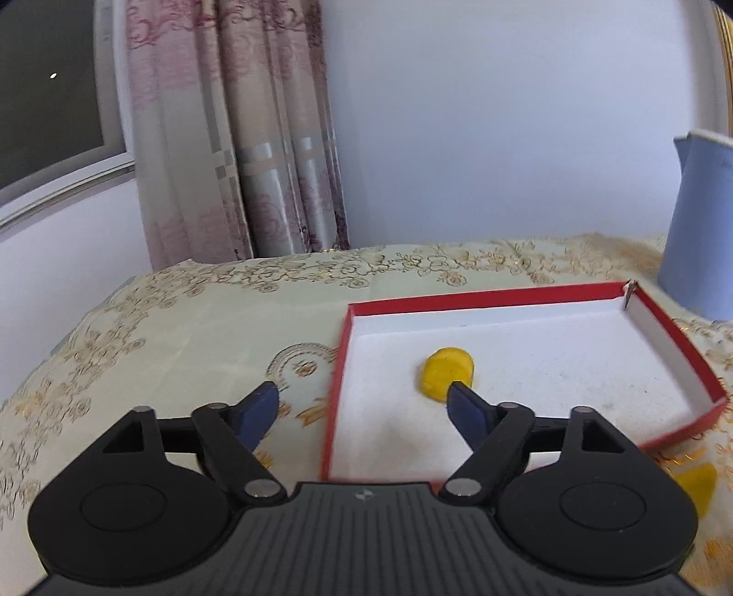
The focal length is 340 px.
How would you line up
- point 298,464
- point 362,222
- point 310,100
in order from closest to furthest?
point 298,464
point 310,100
point 362,222

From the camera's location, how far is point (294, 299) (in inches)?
16.37

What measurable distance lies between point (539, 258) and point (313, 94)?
83.3cm

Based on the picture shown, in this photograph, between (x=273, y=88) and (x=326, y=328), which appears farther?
(x=273, y=88)

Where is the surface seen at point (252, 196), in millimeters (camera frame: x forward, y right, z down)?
(781, -272, -266)

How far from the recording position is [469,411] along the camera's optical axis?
0.365ft

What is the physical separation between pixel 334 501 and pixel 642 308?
37.3 centimetres

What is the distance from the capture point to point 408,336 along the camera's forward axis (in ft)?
1.057

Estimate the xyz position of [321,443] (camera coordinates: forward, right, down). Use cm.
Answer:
(23.2, -3.1, 10.0)

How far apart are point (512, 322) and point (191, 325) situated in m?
0.368

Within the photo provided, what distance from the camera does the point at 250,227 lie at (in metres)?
0.816

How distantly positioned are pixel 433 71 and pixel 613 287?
0.913 metres

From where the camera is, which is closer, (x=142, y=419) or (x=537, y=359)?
(x=142, y=419)

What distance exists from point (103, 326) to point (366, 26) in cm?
113.5

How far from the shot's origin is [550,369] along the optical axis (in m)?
0.259

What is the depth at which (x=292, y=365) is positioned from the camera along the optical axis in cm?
31.1

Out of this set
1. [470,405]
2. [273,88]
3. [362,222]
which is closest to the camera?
[470,405]

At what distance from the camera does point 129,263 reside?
0.735 metres

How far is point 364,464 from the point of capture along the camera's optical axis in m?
0.211

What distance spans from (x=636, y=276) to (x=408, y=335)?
356 millimetres

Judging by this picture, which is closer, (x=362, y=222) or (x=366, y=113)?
(x=366, y=113)

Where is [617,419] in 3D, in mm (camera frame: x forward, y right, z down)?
(200, 196, 89)

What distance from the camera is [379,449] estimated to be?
0.220 m
